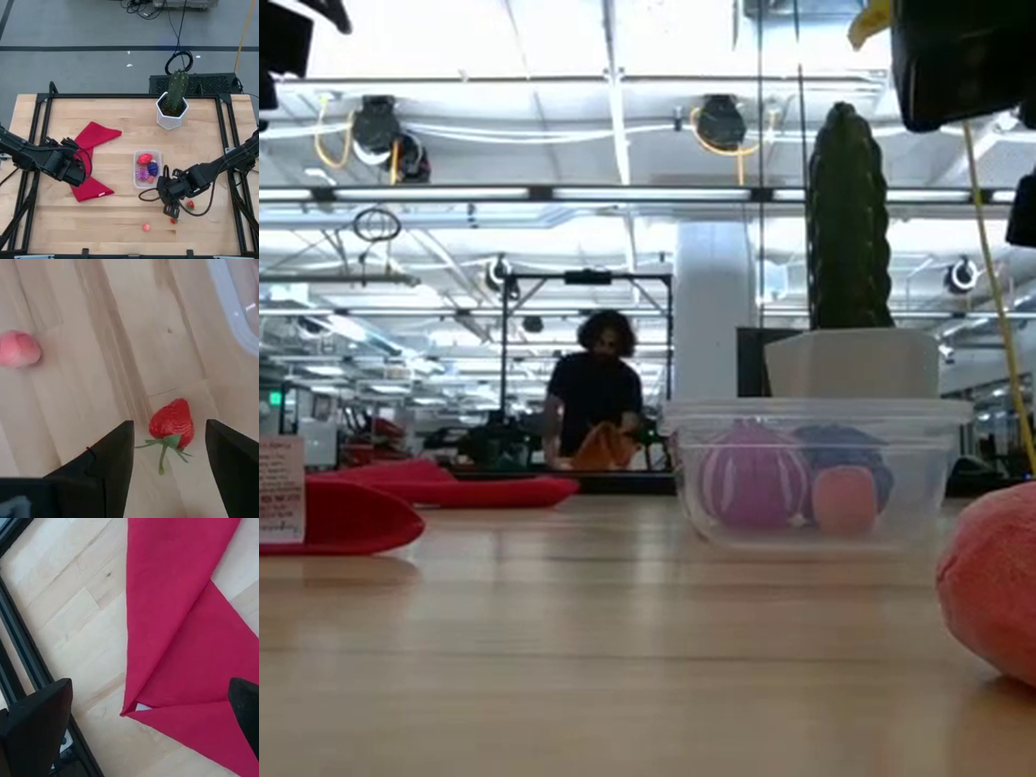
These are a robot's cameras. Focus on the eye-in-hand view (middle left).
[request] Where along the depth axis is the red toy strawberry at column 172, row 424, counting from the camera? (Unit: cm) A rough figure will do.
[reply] 15 cm.
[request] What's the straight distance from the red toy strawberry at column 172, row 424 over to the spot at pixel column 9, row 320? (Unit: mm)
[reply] 168 mm.
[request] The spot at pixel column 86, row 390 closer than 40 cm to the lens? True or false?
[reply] True.
